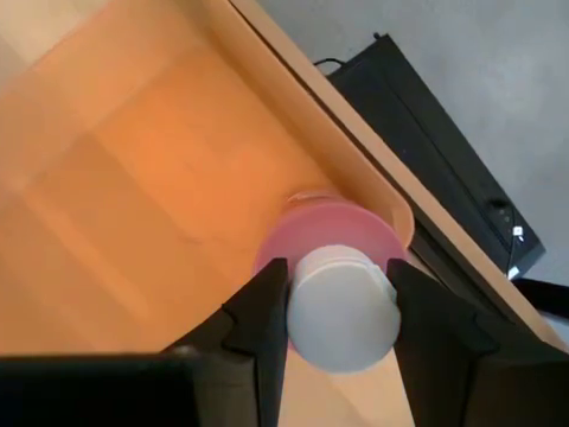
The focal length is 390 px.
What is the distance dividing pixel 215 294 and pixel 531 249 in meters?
0.572

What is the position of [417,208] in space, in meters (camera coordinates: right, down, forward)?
(0.084, -0.004, 0.239)

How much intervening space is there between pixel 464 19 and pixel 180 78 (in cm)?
119.2

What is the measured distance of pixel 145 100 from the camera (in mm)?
250

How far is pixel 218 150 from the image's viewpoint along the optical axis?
251 millimetres

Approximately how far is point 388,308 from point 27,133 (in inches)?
9.04

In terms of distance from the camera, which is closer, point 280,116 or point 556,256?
point 280,116

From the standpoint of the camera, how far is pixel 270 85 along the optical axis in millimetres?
231

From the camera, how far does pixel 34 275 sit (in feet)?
0.813

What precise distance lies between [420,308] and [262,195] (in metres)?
0.182

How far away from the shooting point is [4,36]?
250mm

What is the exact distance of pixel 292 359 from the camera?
252 millimetres

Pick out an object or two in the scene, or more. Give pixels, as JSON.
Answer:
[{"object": "pink squeeze bottle", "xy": [331, 237]}]

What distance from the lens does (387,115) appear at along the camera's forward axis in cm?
62.0

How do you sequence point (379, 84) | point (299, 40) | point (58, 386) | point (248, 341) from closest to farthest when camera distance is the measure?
1. point (58, 386)
2. point (248, 341)
3. point (379, 84)
4. point (299, 40)

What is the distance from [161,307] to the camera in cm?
25.0

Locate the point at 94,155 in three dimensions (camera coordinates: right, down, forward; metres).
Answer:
(-0.120, -0.037, 0.249)

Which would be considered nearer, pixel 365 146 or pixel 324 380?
pixel 365 146
